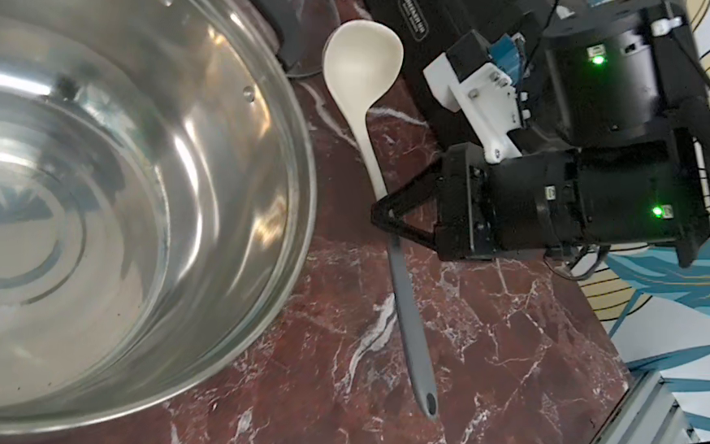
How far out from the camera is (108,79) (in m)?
0.342

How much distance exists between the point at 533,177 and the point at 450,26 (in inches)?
12.41

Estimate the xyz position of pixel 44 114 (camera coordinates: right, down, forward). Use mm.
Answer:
(-193, -64, 337)

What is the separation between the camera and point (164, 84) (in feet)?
1.125

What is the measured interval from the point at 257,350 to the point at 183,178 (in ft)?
0.383

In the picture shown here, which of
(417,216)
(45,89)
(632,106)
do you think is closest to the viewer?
(632,106)

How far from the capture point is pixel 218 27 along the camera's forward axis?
1.064ft

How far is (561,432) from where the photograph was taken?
0.537 metres

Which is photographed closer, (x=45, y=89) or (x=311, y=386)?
(x=45, y=89)

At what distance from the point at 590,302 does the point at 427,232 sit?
0.467 m

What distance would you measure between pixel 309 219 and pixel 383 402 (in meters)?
0.191

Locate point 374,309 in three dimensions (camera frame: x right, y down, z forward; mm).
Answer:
(17, 65, 457)

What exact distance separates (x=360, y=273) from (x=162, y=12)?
0.244 meters

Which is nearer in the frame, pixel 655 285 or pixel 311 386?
pixel 311 386

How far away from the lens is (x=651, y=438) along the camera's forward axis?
624 mm

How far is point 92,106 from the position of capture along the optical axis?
0.351m

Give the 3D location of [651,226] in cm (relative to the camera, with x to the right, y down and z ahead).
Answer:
(16.1, 0.1, 29.6)

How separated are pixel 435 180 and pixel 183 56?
182mm

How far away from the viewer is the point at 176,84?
1.121 feet

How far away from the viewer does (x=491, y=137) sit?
393 mm

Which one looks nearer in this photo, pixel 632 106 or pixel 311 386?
pixel 632 106

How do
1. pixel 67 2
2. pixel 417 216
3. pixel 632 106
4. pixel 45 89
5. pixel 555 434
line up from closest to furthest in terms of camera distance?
1. pixel 632 106
2. pixel 67 2
3. pixel 45 89
4. pixel 417 216
5. pixel 555 434

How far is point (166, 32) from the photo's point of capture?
1.077 feet
